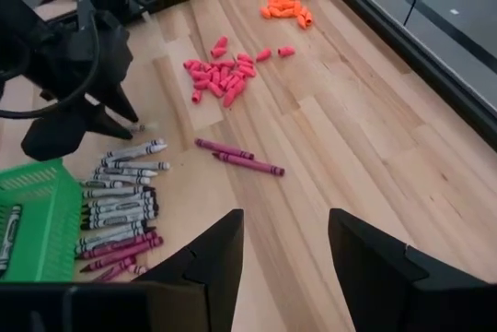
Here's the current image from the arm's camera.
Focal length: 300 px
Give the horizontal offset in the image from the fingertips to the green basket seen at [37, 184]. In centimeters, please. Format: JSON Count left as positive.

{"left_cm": 27.3}

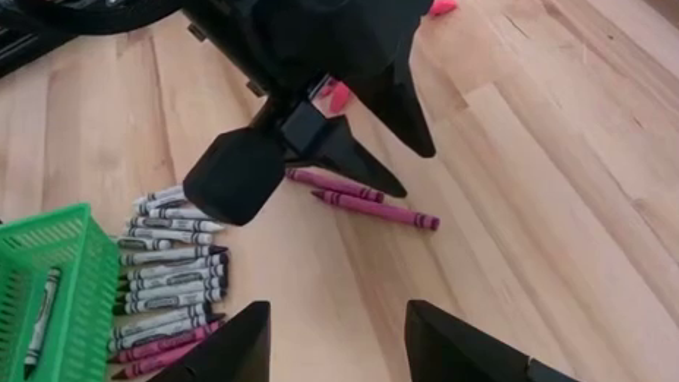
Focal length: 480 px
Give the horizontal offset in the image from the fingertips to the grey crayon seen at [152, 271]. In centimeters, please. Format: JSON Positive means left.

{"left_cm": 11.9}

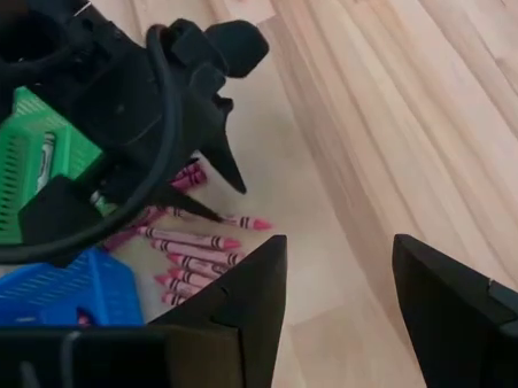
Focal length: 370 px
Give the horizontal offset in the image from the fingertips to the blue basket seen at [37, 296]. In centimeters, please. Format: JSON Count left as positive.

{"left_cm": 22.4}

